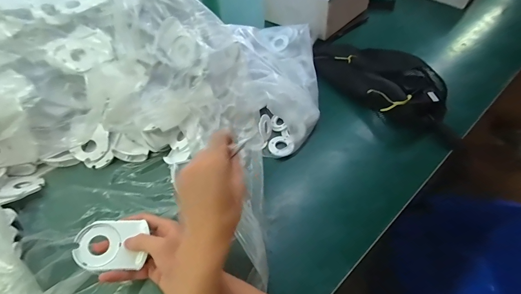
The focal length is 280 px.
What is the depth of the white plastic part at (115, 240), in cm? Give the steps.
Endpoints: (72, 257), (147, 253)
Physical size ≈ 9.2 cm
Size in pixels = √((147 − 72)² + (257 − 253)²) = 75 px
Distance = focal length × physical size / size in pixels = 280 × 9.2 / 75 = 34.3 cm
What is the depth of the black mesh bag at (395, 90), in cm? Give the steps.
Endpoints: (313, 51), (460, 140)
Physical size ≈ 35.2 cm
Size in pixels = √((460 − 313)² + (140 − 51)²) = 172 px
Distance = focal length × physical size / size in pixels = 280 × 35.2 / 172 = 57.3 cm
